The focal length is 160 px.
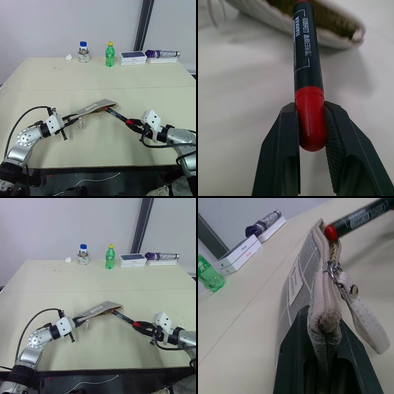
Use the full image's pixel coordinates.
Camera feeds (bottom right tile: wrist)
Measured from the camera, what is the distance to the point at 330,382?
0.063 metres

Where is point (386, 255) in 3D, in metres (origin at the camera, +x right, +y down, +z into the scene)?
(0.113, -0.050, 0.195)

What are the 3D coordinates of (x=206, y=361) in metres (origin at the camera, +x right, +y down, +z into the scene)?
(-0.131, 0.096, 0.235)

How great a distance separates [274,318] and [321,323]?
0.174m

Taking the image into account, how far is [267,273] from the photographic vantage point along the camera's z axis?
37.3 cm

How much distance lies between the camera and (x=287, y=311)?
0.505ft

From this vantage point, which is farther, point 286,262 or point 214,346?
point 286,262

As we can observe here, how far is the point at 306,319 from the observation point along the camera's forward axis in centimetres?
7.7

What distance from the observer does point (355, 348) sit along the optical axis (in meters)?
0.062

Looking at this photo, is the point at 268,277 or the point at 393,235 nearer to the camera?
the point at 393,235

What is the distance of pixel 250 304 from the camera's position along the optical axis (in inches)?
11.94

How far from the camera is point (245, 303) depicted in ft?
1.048

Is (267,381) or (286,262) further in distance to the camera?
(286,262)

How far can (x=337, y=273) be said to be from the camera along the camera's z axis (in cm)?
7.9

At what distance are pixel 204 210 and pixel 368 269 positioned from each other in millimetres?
951

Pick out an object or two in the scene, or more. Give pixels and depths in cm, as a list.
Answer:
- white box (236, 254): 54.4 cm
- white label (292, 282): 15.7 cm
- grid pouch (304, 279): 13.6 cm

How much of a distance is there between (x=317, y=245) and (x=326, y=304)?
0.249ft

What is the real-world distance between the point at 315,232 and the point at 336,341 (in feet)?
0.352
